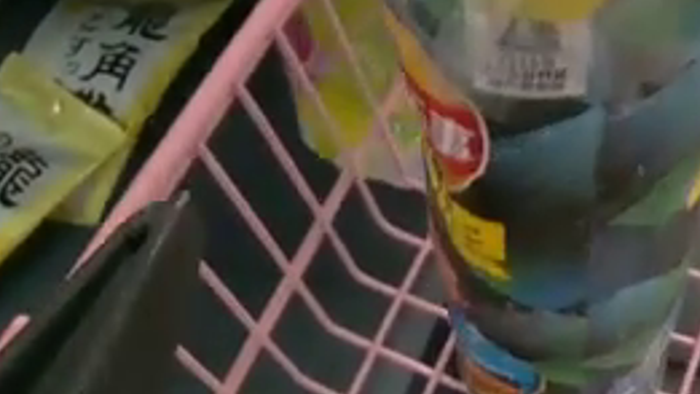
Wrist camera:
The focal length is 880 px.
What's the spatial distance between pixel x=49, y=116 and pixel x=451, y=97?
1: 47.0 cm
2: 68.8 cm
1
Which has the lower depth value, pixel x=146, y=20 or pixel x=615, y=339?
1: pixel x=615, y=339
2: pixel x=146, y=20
1
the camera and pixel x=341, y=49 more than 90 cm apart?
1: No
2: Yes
1
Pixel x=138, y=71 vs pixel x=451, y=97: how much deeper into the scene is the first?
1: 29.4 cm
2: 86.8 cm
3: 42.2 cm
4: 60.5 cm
3
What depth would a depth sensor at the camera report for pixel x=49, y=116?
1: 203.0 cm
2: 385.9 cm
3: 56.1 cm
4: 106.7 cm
3
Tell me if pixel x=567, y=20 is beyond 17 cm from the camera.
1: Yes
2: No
2
